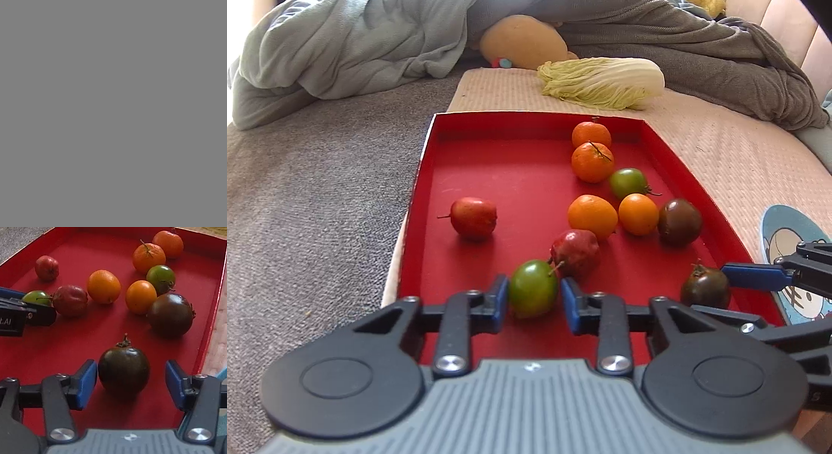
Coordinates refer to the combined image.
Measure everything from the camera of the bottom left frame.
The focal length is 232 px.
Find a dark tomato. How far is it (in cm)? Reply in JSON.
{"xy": [124, 371], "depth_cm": 13.9}
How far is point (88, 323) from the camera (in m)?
0.22
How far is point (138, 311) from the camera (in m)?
0.22
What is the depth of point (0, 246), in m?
0.39
